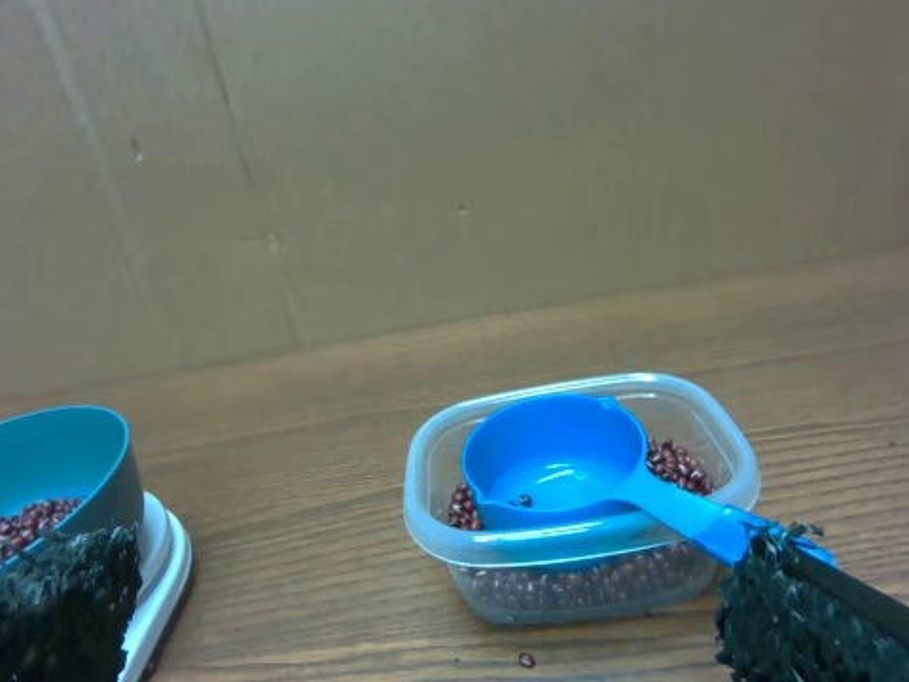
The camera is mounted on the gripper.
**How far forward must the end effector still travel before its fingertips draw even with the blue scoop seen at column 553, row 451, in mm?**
208

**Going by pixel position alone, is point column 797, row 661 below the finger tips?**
yes

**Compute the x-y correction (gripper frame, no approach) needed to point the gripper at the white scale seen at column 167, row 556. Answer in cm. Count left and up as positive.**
[16.0, -18.9]

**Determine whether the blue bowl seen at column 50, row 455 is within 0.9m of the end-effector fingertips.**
yes

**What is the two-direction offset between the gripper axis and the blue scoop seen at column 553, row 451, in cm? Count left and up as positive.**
[-6.0, -12.4]

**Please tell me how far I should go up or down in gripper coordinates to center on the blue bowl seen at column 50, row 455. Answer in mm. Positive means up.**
-150

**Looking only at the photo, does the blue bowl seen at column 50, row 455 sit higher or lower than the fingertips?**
higher

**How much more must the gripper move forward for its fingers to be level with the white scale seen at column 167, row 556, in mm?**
195

